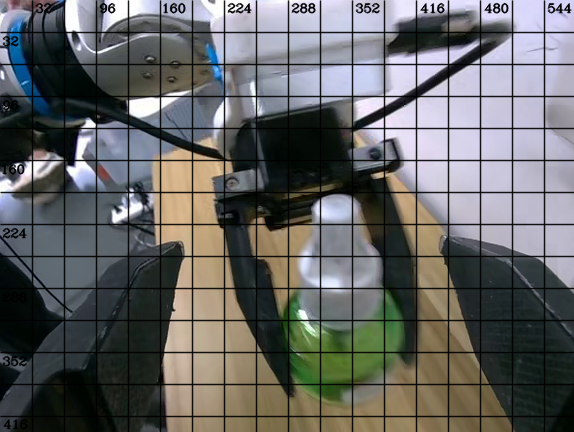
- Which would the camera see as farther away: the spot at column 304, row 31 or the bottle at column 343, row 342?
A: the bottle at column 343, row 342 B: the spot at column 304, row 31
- A: the bottle at column 343, row 342
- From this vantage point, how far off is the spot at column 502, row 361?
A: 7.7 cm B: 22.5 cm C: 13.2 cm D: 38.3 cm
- A: 7.7 cm
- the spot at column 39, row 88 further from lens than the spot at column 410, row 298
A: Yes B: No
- A: Yes
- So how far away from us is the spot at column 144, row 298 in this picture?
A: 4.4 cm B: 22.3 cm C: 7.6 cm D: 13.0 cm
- C: 7.6 cm
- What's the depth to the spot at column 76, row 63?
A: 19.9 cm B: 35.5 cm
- A: 19.9 cm
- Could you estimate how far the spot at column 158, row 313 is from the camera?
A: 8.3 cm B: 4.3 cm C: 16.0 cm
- A: 8.3 cm
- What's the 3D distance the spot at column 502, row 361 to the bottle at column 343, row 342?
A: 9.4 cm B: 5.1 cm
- B: 5.1 cm
